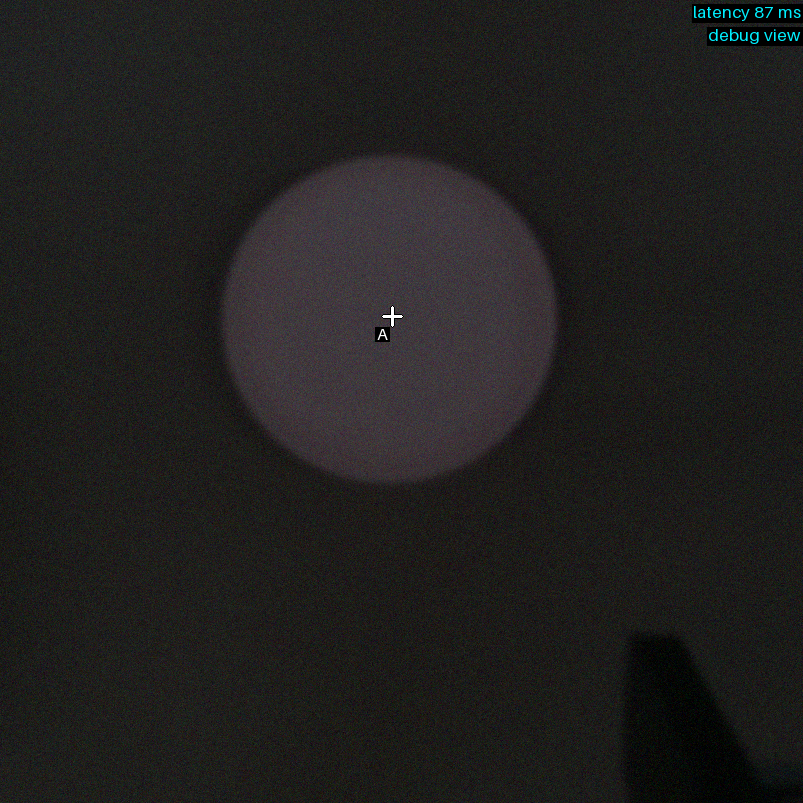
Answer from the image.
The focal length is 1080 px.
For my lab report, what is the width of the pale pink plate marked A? About 20.1 cm.
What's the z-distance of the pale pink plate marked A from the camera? About 65.8 cm.
